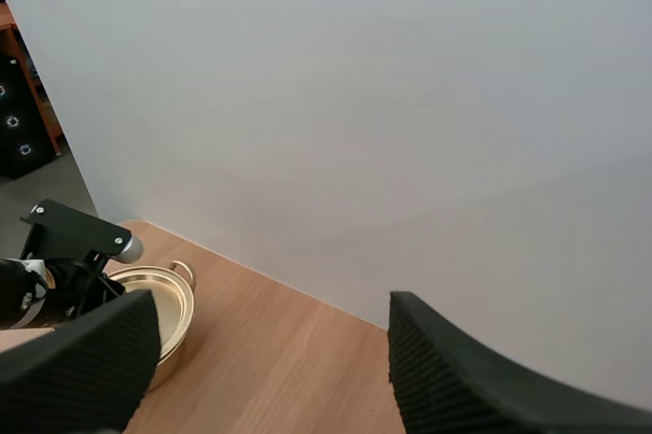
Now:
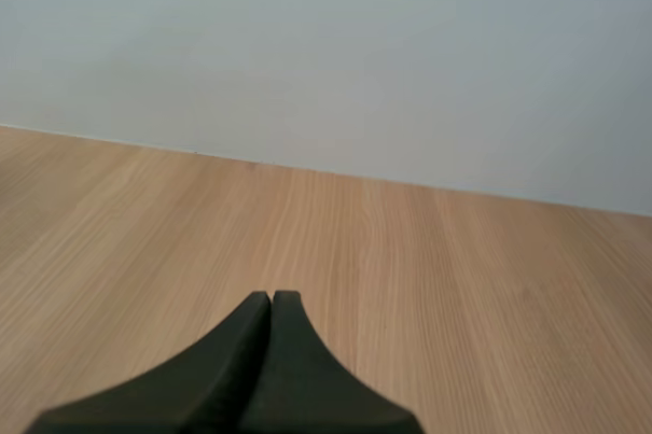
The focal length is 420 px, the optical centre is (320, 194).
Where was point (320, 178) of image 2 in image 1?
hidden
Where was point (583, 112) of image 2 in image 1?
out of view
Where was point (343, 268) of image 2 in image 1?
out of view
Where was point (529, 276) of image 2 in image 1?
out of view
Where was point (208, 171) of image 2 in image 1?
[366, 345]
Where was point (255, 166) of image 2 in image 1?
hidden
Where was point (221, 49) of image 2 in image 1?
[389, 265]
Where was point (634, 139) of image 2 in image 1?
out of view
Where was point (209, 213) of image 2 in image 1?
[360, 403]
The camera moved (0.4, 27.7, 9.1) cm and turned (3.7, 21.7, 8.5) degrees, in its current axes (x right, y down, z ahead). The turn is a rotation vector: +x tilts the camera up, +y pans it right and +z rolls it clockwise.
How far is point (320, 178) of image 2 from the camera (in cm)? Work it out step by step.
Match in image 1: hidden, so can't triangulate
Estimated depth ~ 47.9 cm
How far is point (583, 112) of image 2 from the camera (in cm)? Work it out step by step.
Match in image 1: out of view, so can't triangulate
Estimated depth ~ 42.8 cm
